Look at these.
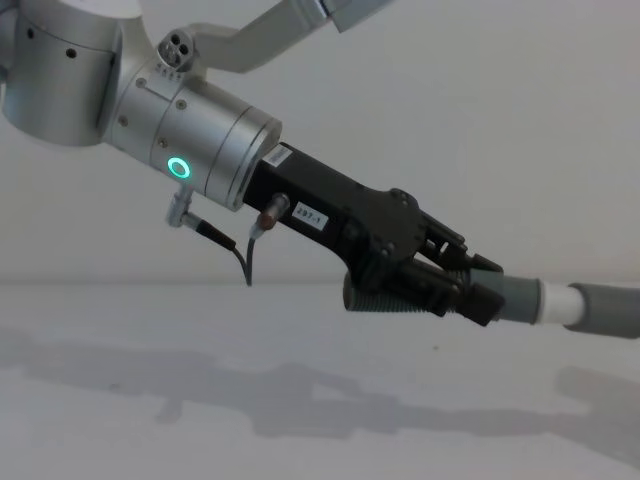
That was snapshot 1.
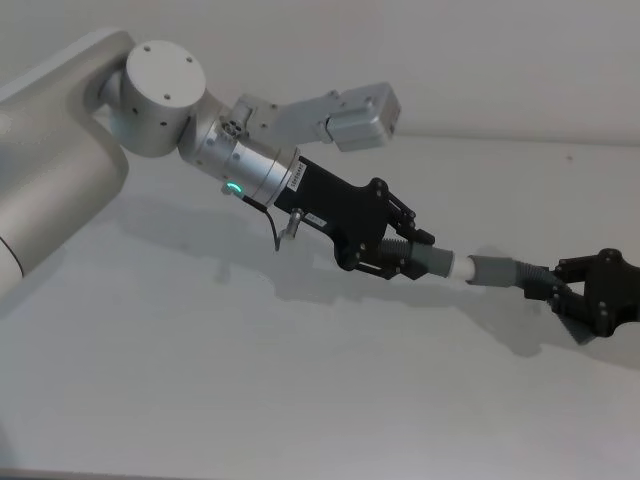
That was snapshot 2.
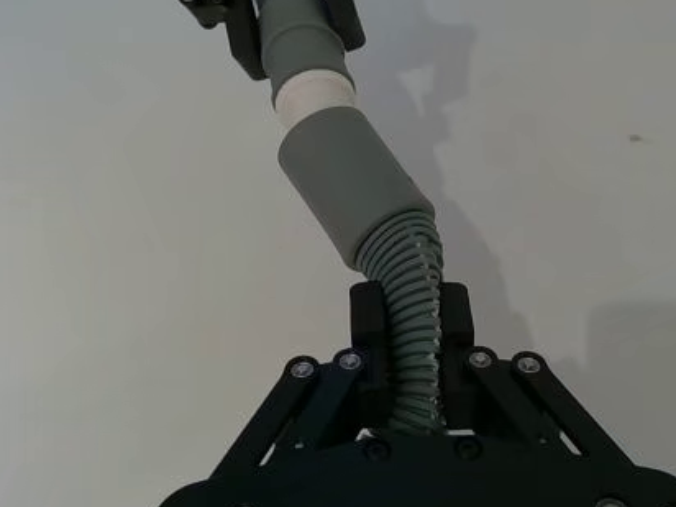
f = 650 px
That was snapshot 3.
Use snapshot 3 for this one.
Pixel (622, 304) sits 292 mm from the camera.
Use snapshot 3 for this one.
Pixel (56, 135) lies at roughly 433 mm from the camera.
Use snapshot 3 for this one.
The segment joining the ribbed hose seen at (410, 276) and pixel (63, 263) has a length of 260 mm.
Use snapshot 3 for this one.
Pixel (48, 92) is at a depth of 465 mm.
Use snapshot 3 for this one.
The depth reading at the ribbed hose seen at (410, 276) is 169 mm.
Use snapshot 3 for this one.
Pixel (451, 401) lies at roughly 151 mm from the camera.
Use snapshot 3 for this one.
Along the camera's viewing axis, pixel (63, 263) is 366 mm out.
